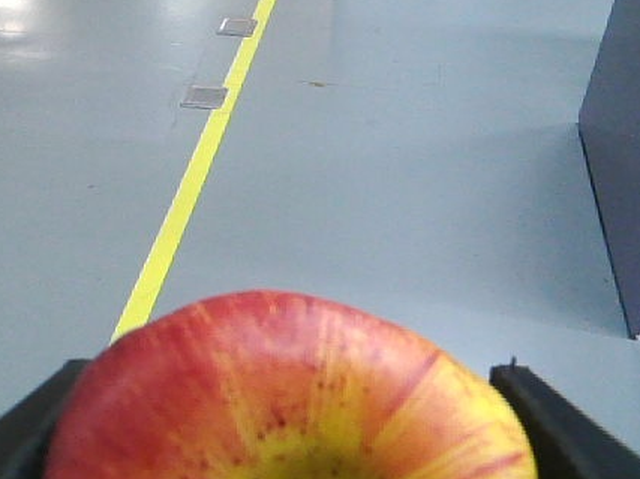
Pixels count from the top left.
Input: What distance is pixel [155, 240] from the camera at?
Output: Roughly 169.0 centimeters.
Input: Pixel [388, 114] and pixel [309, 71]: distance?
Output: Roughly 33.3 centimeters.
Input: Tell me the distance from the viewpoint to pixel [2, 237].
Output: Roughly 168.8 centimeters.
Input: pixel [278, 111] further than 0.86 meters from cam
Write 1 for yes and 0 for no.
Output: 1
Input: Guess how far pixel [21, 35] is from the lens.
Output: Roughly 240.6 centimeters.
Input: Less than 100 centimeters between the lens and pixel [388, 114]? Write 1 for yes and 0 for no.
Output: 0
